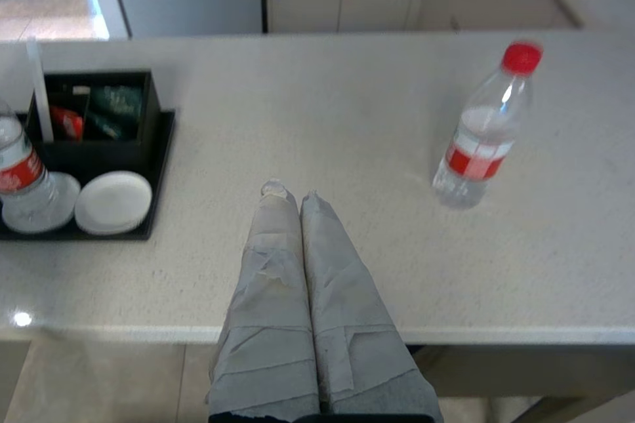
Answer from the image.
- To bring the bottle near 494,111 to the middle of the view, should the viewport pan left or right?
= right
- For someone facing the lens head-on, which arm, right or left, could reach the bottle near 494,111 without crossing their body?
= left
